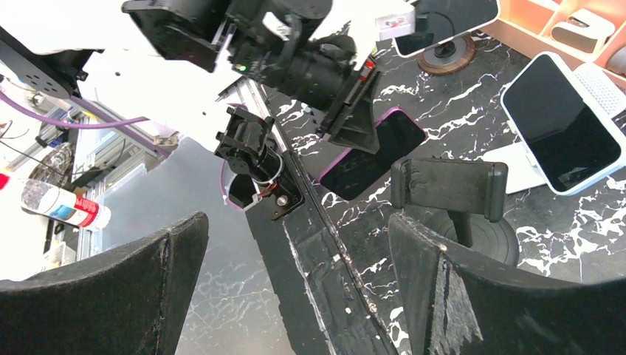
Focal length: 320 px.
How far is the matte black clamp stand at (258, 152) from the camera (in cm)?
52.7
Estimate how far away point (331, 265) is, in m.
0.471
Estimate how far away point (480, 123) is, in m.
0.468
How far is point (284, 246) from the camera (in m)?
0.520
